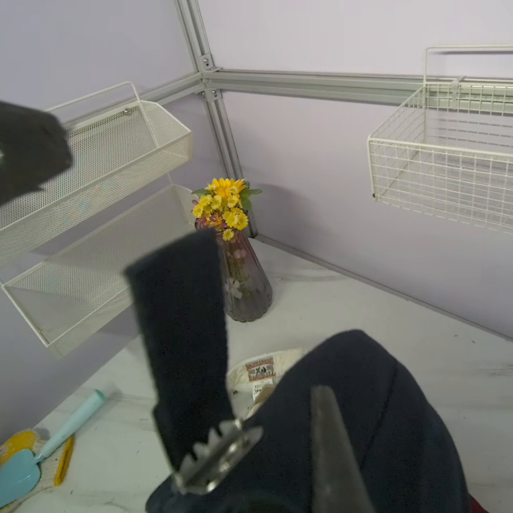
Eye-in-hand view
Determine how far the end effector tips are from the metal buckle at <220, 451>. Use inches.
1.0 inches
